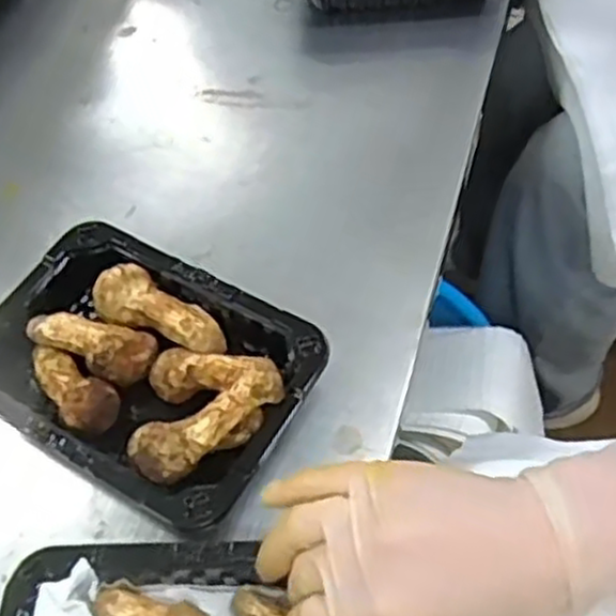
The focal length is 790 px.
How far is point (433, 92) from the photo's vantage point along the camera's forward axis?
605mm

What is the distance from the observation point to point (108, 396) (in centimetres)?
45.1

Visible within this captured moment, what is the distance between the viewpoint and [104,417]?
0.45 meters

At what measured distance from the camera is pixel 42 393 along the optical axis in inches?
18.21

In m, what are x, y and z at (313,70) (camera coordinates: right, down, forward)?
(0.005, -0.192, 0.627)

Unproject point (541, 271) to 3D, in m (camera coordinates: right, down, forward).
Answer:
(0.216, -0.034, 0.709)

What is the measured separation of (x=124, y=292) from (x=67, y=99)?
0.25 metres

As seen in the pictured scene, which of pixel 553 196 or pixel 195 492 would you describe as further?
pixel 553 196

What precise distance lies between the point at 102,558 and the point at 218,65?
0.40 metres

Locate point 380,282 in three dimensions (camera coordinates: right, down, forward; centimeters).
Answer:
(4.7, -1.7, 50.5)

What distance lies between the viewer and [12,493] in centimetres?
47.0

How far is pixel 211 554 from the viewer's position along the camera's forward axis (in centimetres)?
38.5

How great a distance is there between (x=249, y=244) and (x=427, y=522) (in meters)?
0.26

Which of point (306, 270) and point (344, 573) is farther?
point (306, 270)

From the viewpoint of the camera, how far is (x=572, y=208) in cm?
65.4

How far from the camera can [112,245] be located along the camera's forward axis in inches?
19.52

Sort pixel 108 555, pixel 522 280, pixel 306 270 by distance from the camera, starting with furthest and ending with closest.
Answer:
pixel 522 280 > pixel 306 270 > pixel 108 555

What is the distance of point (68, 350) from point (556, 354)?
0.53m

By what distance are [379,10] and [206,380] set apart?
0.37 metres

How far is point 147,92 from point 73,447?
0.32m

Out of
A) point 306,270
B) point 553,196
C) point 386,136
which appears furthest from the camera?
point 553,196

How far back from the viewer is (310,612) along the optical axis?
0.34 meters

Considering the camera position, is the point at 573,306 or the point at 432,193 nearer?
the point at 432,193
